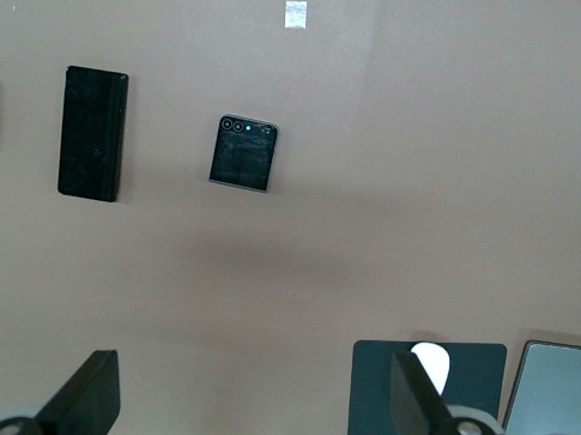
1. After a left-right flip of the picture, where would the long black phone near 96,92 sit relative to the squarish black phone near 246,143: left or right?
Right
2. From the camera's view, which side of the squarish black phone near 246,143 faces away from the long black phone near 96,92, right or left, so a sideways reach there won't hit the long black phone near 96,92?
Right
